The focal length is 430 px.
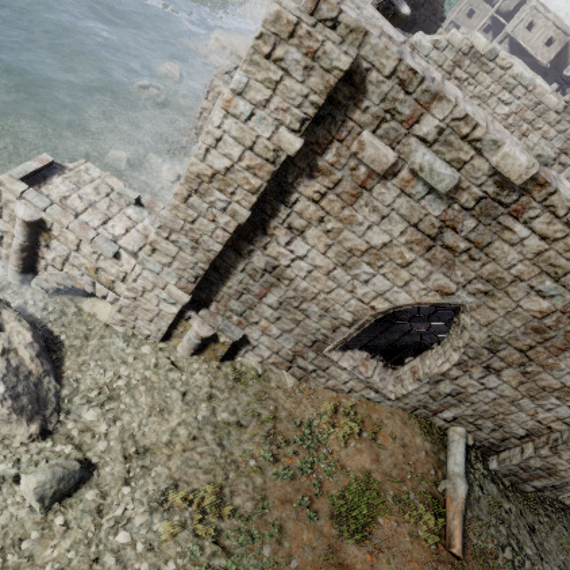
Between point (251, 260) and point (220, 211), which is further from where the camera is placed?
point (251, 260)

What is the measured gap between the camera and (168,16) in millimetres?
26241

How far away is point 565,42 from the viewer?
35.2 m

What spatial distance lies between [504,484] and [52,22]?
26.6m

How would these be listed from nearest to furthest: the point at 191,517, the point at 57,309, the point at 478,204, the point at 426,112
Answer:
1. the point at 426,112
2. the point at 478,204
3. the point at 191,517
4. the point at 57,309

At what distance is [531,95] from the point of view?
13224 mm

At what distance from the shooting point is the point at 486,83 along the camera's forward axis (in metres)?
13.5

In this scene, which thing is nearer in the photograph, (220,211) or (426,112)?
(426,112)

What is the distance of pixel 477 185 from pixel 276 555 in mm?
7364

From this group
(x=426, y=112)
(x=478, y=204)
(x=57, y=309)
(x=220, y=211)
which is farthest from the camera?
(x=57, y=309)

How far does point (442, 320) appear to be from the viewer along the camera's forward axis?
42.5 ft

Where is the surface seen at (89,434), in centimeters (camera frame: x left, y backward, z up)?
(384, -958, -293)

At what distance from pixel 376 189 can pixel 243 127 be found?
2.35m

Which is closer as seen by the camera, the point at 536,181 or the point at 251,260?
the point at 536,181

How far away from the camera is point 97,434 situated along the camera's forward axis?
959 centimetres

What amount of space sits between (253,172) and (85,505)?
6691mm

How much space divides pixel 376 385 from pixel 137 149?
13383 millimetres

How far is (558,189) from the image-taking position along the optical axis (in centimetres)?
590

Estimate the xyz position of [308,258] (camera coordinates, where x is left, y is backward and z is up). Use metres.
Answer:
(-0.50, -8.41, 0.54)

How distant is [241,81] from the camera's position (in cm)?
625

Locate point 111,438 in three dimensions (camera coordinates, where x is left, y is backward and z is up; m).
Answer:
(3.42, -9.58, -3.03)

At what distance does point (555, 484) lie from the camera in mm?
10149

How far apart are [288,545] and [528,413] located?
5.66 meters
